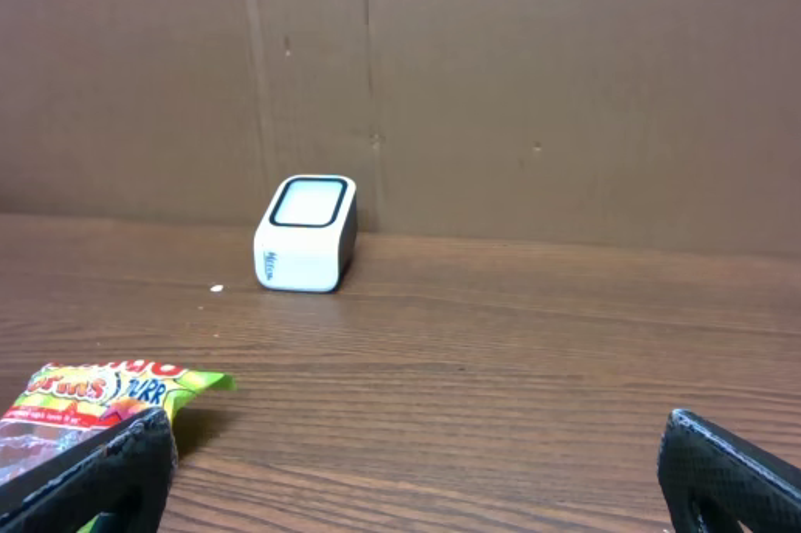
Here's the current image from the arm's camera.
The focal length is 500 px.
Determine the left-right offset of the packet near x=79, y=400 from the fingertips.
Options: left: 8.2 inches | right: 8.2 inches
left: 8.2 inches
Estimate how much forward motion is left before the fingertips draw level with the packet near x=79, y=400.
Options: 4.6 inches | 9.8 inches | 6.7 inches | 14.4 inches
6.7 inches
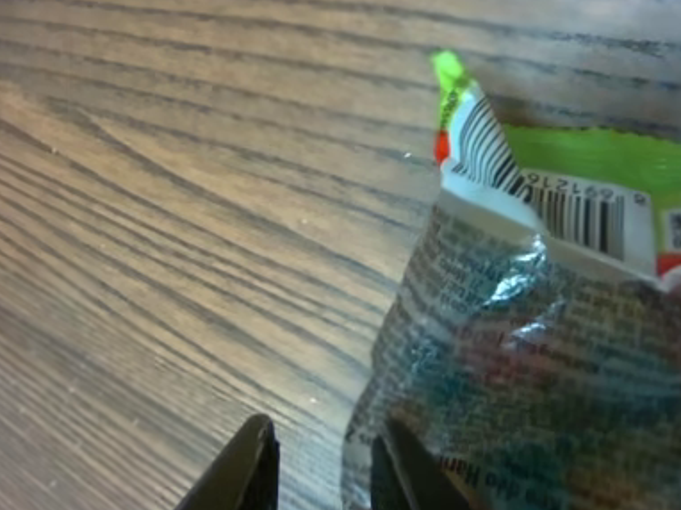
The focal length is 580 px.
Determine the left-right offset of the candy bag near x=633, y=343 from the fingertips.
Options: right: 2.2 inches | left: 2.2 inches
right: 2.2 inches
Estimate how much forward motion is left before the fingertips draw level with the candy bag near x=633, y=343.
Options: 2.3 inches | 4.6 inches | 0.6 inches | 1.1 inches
0.6 inches
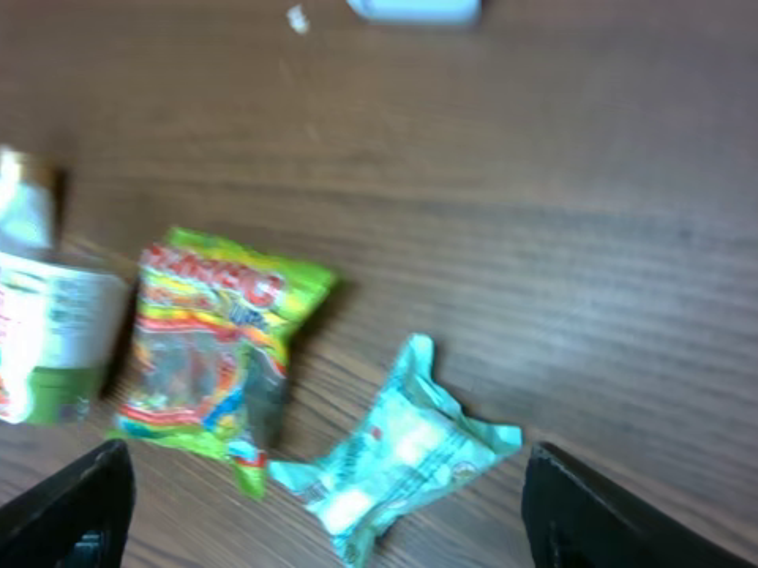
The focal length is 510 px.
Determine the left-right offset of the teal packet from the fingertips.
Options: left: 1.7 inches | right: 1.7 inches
right: 1.7 inches
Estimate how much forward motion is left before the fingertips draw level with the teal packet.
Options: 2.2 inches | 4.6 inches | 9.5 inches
4.6 inches
